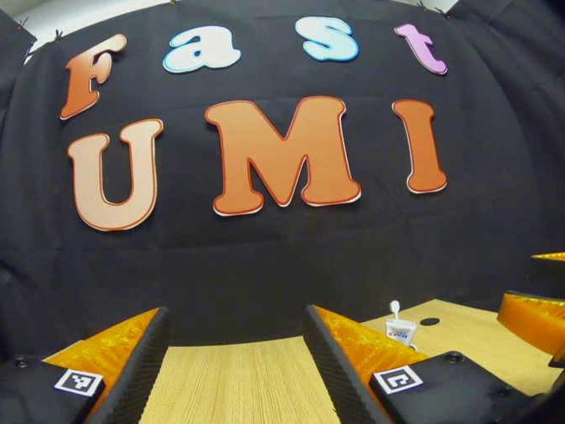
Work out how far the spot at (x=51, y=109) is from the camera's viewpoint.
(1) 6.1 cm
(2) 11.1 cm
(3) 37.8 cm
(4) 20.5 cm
3
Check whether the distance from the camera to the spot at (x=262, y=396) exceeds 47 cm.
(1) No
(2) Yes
1
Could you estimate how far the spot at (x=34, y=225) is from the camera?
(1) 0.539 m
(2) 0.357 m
2
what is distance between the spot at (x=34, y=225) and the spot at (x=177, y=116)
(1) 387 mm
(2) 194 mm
1
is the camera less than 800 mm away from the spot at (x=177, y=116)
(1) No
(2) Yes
2
